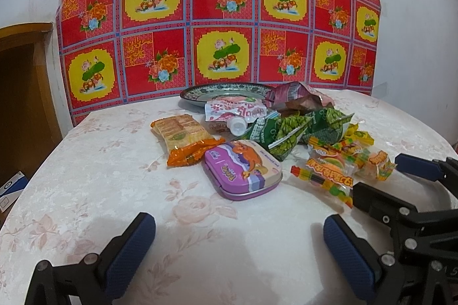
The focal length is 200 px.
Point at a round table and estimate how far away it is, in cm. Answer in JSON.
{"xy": [114, 197], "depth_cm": 13.3}
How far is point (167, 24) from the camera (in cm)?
32.3
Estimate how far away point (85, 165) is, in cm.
16.8
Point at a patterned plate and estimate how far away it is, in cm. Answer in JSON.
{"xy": [214, 93], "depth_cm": 38.7}
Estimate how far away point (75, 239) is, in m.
0.09
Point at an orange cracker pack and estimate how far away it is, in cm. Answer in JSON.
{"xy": [182, 139], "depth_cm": 16.9}
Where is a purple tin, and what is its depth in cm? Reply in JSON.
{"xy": [243, 170], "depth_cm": 13.9}
